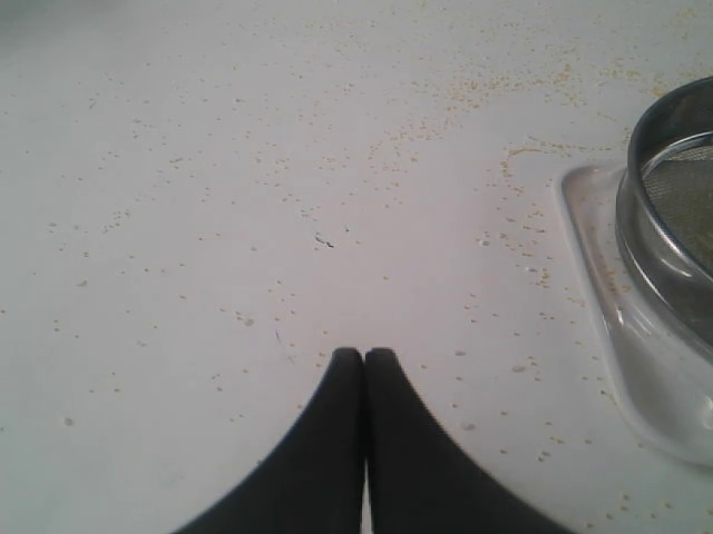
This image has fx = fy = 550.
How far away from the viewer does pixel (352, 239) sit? ~323 millimetres
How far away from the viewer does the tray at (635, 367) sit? ~254 millimetres
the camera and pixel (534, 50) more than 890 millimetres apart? no
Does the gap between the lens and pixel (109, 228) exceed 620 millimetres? no
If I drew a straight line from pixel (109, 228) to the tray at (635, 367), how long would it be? ~299 millimetres
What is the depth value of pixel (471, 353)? ~265 millimetres
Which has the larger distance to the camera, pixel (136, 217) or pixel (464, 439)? pixel (136, 217)
